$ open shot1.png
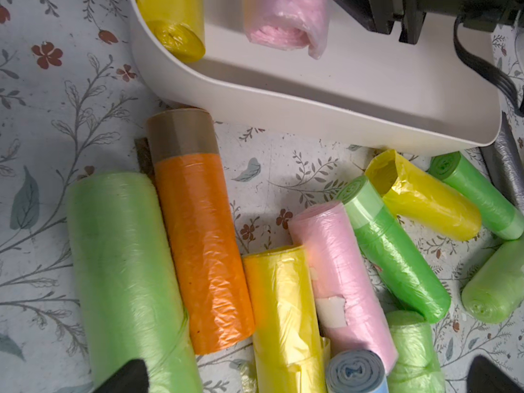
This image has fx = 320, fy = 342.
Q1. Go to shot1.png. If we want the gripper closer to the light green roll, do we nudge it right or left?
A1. left

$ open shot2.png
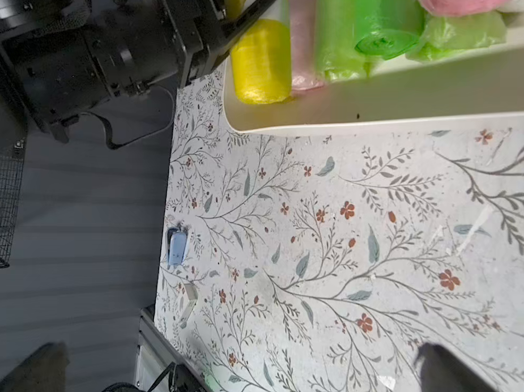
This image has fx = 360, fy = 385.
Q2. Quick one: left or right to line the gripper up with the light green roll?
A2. right

